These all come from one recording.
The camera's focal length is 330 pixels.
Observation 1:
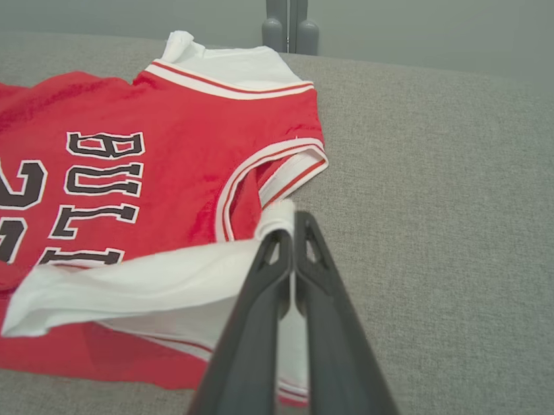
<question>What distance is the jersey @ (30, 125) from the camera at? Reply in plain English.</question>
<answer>I'd say 26.7 cm.</answer>
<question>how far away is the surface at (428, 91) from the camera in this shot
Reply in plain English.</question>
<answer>31.5 cm, roughly.</answer>
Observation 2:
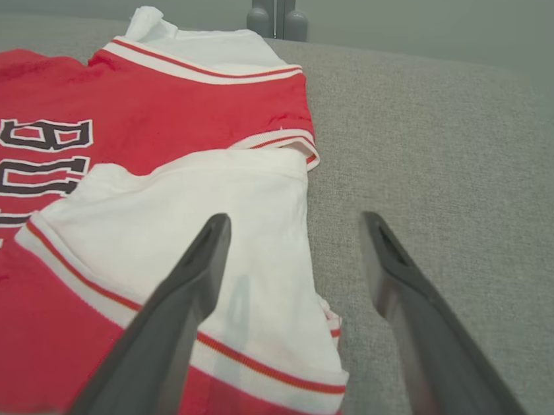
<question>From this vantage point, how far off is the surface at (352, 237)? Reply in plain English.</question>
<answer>The depth is 18.9 cm.</answer>
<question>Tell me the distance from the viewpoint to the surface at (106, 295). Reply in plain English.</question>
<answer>That's 14.5 cm.</answer>
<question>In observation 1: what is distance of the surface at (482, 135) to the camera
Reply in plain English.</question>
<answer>It's 28.1 cm away.</answer>
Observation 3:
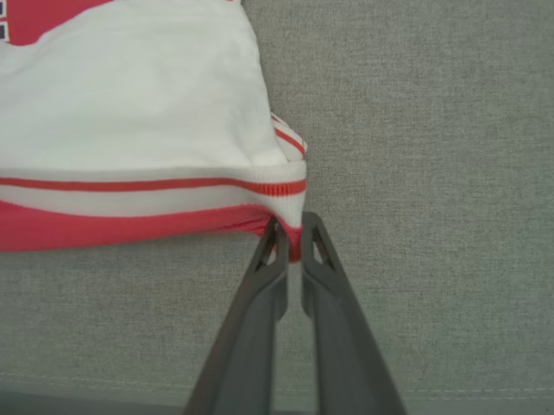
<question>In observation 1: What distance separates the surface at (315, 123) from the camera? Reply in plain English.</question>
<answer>It's about 27.1 cm away.</answer>
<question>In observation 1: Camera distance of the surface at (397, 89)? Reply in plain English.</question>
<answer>I'd say 31.8 cm.</answer>
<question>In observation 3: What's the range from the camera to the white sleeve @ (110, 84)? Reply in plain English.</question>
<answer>12.7 cm from the camera.</answer>
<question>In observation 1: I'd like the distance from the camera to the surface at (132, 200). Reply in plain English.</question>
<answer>About 23.2 cm from the camera.</answer>
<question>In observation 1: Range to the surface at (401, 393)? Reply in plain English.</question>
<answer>Depth: 18.7 cm.</answer>
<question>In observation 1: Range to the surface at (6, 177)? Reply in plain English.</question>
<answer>The depth is 24.5 cm.</answer>
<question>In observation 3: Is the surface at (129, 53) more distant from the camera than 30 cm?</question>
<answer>no</answer>
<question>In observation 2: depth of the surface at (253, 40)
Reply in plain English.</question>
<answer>Its depth is about 30.2 cm.</answer>
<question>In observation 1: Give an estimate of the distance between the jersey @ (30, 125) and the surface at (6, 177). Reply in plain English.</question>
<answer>It's about 5.1 cm.</answer>
